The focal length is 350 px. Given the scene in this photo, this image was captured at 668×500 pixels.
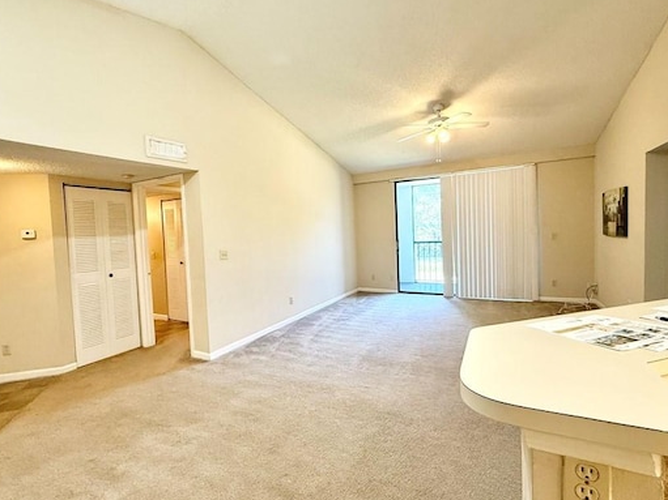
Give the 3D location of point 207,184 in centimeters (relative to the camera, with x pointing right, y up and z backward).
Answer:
(-138, 71, -372)

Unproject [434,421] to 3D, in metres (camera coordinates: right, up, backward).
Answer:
(0.70, -1.20, -2.53)

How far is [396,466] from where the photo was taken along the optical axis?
6.76 ft

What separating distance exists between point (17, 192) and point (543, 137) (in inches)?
264

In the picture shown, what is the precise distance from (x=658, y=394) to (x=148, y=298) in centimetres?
470

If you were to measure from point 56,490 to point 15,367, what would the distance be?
2.27m

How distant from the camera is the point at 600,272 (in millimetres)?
5438

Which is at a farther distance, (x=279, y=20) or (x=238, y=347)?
(x=238, y=347)

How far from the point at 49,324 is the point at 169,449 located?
2304 millimetres

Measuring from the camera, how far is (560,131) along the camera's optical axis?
5206 mm

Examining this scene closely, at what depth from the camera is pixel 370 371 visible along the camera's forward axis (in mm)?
3388

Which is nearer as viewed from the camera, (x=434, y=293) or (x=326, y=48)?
(x=326, y=48)

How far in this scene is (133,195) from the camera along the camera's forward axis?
424 centimetres

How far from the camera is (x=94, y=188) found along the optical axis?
385cm

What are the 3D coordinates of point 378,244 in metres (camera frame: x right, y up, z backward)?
(0.90, 0.11, -7.42)

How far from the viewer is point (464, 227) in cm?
647

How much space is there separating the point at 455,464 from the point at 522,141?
16.5ft

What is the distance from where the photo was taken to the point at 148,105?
123 inches

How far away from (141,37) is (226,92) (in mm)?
1069

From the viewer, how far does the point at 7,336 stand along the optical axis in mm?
3366

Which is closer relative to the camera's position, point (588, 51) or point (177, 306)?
point (588, 51)

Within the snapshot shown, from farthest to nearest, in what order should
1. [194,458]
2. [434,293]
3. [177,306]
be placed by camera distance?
1. [434,293]
2. [177,306]
3. [194,458]

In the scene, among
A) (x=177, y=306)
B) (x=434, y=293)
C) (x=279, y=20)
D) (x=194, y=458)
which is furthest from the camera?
(x=434, y=293)
